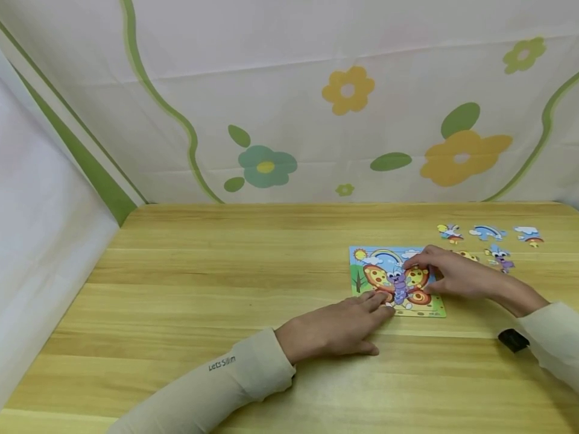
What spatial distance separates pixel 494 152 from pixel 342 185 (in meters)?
0.289

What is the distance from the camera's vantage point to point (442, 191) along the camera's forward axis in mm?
609

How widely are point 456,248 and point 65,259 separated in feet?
2.397

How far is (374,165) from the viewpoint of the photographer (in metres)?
0.562

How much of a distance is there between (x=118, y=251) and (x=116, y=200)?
0.131m

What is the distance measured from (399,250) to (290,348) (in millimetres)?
322

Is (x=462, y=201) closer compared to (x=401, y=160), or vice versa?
(x=401, y=160)

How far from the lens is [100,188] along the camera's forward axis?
0.592 metres

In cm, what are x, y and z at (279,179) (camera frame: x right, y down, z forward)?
(-2.2, -9.1, 61.5)

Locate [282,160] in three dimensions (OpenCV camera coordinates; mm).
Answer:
(-14, -128, 568)

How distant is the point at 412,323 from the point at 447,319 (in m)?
0.058

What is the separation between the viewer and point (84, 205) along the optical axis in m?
0.538

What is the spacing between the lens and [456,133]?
1.602ft

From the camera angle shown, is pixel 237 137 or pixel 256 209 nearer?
pixel 237 137

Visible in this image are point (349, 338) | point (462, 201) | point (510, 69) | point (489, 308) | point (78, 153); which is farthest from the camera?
point (462, 201)

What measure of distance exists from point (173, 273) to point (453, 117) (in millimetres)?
596

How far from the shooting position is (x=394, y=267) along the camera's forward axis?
1.715ft

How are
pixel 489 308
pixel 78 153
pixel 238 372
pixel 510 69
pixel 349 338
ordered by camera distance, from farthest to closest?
pixel 78 153 → pixel 489 308 → pixel 510 69 → pixel 349 338 → pixel 238 372

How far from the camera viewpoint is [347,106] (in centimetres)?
46.0

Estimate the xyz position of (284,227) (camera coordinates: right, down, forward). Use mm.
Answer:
(-11, 25, 617)

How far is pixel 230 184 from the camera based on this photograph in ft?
2.080

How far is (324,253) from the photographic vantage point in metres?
0.556

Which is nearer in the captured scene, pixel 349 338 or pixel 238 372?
pixel 238 372
